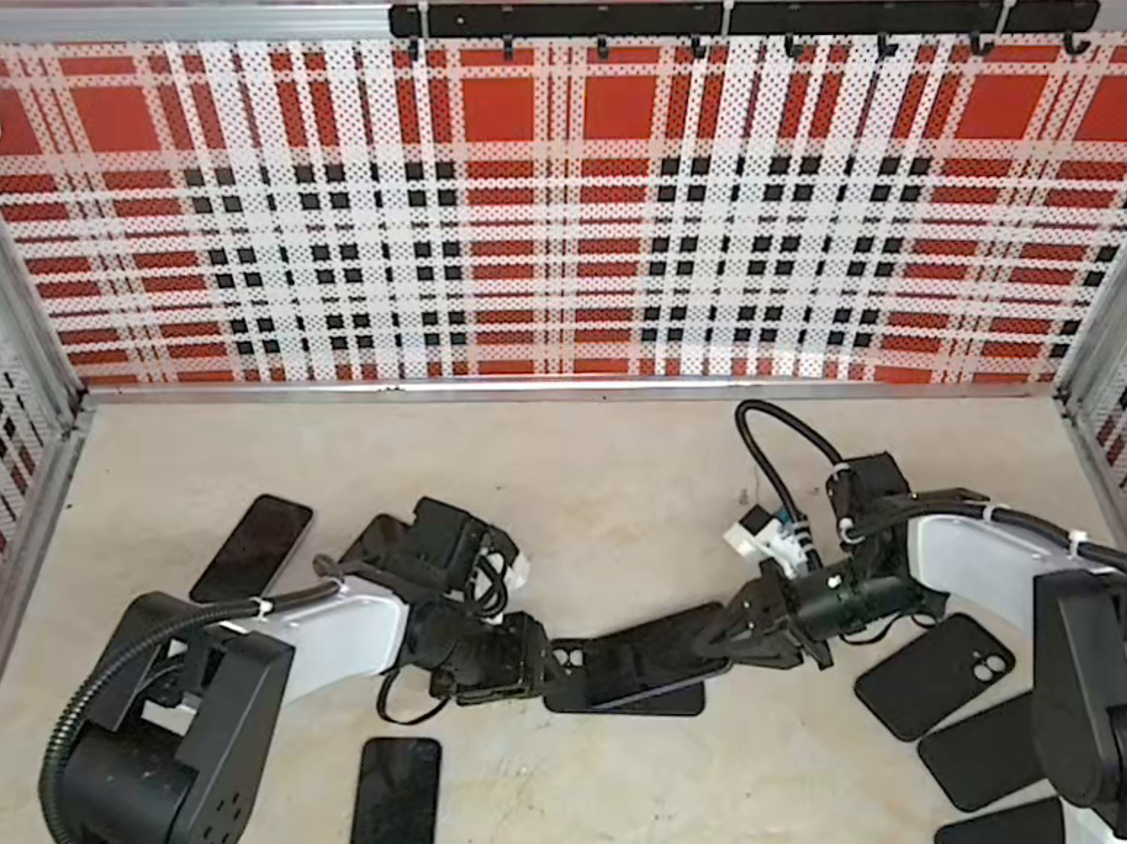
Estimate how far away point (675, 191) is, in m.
1.092
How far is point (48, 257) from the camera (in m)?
1.125
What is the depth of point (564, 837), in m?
0.898
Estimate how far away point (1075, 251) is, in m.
1.132
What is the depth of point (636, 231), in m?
1.131
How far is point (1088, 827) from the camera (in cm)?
58.6
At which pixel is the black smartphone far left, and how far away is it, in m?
(270, 529), 1.117 m
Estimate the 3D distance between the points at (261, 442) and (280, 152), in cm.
32.7
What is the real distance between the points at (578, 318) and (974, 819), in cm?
66.8
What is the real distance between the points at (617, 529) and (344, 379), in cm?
40.1
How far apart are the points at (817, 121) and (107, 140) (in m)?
0.680
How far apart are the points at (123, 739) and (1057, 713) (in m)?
0.495
